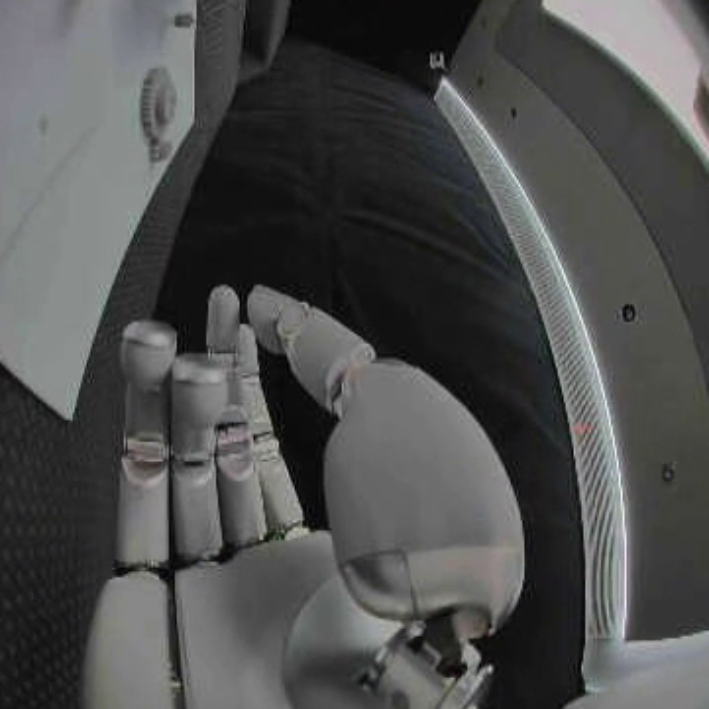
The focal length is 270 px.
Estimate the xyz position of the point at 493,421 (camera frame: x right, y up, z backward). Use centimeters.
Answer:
(58.9, -21.1, -102.4)

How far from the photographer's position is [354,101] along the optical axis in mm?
1735

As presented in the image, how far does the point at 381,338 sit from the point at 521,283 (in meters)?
1.30

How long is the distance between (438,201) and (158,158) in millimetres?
1624

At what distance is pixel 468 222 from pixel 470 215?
0.12m

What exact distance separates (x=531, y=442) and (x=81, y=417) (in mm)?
1459

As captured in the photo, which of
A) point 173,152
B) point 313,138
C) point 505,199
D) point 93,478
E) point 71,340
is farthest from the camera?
point 505,199

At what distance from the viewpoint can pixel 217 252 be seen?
2.605ft

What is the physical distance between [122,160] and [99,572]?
12.60 inches

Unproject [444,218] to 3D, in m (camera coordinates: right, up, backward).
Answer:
(0.542, 0.634, -1.459)

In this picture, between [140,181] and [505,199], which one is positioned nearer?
[140,181]

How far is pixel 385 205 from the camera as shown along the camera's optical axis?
125.6 centimetres

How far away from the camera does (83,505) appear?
0.13 meters

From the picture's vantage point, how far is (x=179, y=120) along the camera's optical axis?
247mm

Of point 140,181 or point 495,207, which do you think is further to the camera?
point 495,207

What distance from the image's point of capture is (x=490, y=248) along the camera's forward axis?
1.59 meters

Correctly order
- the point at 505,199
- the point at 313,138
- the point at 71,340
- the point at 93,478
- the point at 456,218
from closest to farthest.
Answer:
1. the point at 71,340
2. the point at 93,478
3. the point at 313,138
4. the point at 456,218
5. the point at 505,199

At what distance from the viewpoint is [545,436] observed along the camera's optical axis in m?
1.16

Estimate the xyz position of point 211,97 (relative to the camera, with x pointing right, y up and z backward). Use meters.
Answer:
(-0.251, 0.406, -0.369)

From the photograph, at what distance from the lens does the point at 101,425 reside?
0.17 meters

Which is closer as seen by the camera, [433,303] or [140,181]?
[140,181]

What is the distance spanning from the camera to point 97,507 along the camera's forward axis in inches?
6.07

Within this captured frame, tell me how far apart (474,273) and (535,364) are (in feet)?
1.74
